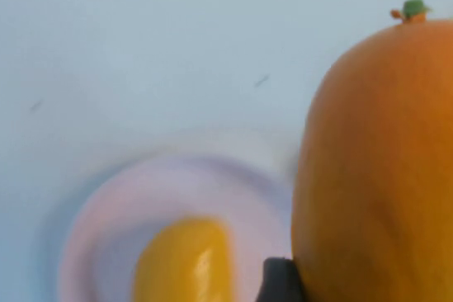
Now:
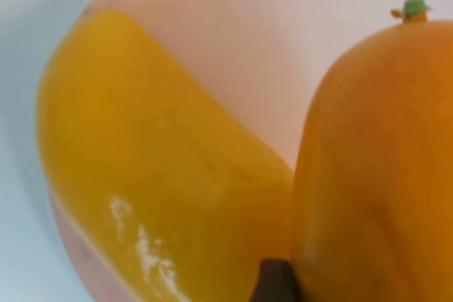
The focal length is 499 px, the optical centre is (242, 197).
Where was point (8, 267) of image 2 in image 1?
out of view
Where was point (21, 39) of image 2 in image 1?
[36, 254]
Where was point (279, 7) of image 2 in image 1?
[166, 215]
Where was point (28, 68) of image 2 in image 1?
[41, 270]
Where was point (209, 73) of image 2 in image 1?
[136, 255]
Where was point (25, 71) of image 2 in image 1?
[39, 271]
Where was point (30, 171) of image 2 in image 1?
out of view
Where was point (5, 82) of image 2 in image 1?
[29, 279]
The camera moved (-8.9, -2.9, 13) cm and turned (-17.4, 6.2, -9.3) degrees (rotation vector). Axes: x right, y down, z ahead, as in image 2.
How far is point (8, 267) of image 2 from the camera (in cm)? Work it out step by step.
Match in image 1: out of view, so can't triangulate
Depth by eye ≈ 21.6 cm
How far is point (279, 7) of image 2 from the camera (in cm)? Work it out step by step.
Match in image 1: (166, 215)
Lens distortion: small
With the camera's turn undone = (166, 215) rotated by (17.4, -6.2, 9.3) degrees = (116, 41)
Disparity in x = 116 − 279 = -163 px
Pixels from centre = 116 − 242 = -126 px
Depth = (focal length × move right − pixels from centre × move ahead) ÷ disparity = (499 × (-8.9) − (-126) × 13) ÷ (-163) = (-4441.1 − (-1638)) ÷ (-163) = -2803.1 ÷ (-163) = 17.2 cm
